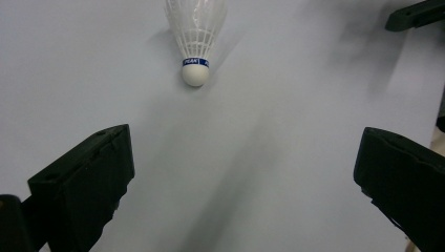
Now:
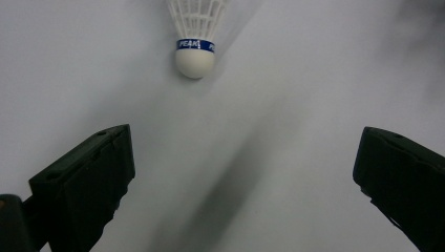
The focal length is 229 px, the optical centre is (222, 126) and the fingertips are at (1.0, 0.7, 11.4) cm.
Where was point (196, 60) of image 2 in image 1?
[196, 72]
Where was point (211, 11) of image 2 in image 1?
[205, 39]
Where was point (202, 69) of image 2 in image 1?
[200, 79]
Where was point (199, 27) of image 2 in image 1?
[198, 51]
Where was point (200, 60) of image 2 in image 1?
[199, 72]
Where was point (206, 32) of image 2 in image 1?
[202, 53]
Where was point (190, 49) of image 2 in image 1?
[192, 64]
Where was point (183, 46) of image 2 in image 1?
[187, 63]
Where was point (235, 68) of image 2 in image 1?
[224, 80]
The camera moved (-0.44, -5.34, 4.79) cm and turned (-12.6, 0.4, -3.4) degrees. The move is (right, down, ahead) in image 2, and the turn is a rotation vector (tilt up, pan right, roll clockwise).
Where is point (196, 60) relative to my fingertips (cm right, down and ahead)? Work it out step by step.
In image 1: (196, 72)
Lens distortion: small
Without the rotation = (196, 72) rotated by (12.6, -0.4, 3.4) degrees = (197, 13)
Disparity in y = 13 - 60 = -47 px
Pixels from centre = 13 - 126 = -113 px
Depth = (focal length * move down - pixels from centre * move ahead) / disparity = (229 * (-5.34) - (-113) * 4.79) / (-47) = (-1222.86 - (-541.27)) / (-47) = -681.59 / (-47) = 14.5 cm
Right of the camera = (x - centre x) * depth / focal length = (196 - 222) * 14.5 / 229 = -1.6 cm
Down from the camera = (y - centre y) * depth / focal length = (60 - 126) * 14.5 / 229 = -4.2 cm
Offset = (right, down, depth) - fingertips = (-1.6, -4.2, 14.5) - (1.0, 0.7, 11.4) = (-2.6, -4.9, 3.1) cm
Between the fingers? no
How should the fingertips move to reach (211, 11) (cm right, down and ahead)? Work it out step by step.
In image 1: (205, 39)
Lens distortion: small
Without the rotation = (205, 39) rotated by (12.6, -0.4, 3.4) degrees = (209, -26)
Disparity in y = -26 - 11 = -37 px
Pixels from centre = -26 - 126 = -152 px
Depth = (focal length * move down - pixels from centre * move ahead) / disparity = (229 * (-5.34) - (-152) * 4.79) / (-37) = (-1222.86 - (-728.08)) / (-37) = -494.78 / (-37) = 13.4 cm
Right of the camera = (x - centre x) * depth / focal length = (211 - 222) * 13.4 / 229 = -0.6 cm
Down from the camera = (y - centre y) * depth / focal length = (11 - 126) * 13.4 / 229 = -6.7 cm
Offset = (right, down, depth) - fingertips = (-0.6, -6.7, 13.4) - (1.0, 0.7, 11.4) = (-1.6, -7.4, 2.0) cm
Between the fingers? no
